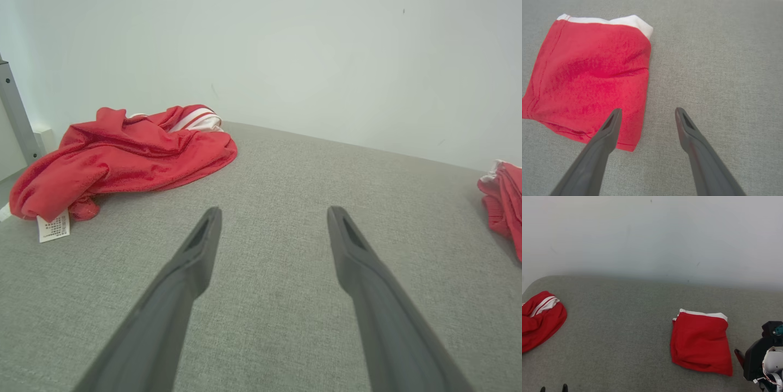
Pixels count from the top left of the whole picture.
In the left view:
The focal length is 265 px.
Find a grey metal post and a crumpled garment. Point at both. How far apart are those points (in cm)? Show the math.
Grey metal post: at (12, 104), depth ≈ 70.4 cm
Crumpled garment: at (124, 157), depth ≈ 28.0 cm
Gap in the image plane ≈ 61.9 cm
Depth gap = 70.4 - 28.0 = 42.4 cm
Total distance = √(gap in the image plane² + depth gap²) = √(61.9² + 42.4²) = 75.0 cm
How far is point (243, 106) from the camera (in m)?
0.698
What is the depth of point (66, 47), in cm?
70.0
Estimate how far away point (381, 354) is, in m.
0.061
